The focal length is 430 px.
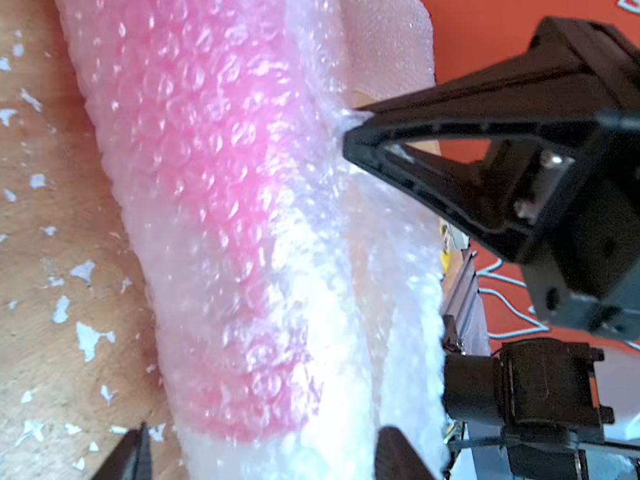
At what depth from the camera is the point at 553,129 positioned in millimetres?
150

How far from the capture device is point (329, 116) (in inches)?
6.34

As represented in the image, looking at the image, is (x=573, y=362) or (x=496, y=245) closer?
(x=496, y=245)

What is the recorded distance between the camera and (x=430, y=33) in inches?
24.99

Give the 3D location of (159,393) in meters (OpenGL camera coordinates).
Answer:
(-0.068, -0.060, -0.179)

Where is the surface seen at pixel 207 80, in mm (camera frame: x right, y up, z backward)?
(-36, 48, -131)

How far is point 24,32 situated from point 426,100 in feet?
0.480

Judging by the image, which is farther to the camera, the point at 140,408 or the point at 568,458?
the point at 568,458

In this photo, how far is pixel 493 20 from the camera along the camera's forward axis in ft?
2.192

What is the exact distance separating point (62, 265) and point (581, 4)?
721 millimetres

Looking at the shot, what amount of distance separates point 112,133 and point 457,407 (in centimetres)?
45.0

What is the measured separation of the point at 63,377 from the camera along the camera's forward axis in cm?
14.3

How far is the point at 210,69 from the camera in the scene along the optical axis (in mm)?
130

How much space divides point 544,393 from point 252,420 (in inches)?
14.44

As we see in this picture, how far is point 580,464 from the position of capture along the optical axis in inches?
30.12

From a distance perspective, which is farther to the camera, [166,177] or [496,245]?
[496,245]

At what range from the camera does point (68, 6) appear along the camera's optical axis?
0.129 metres
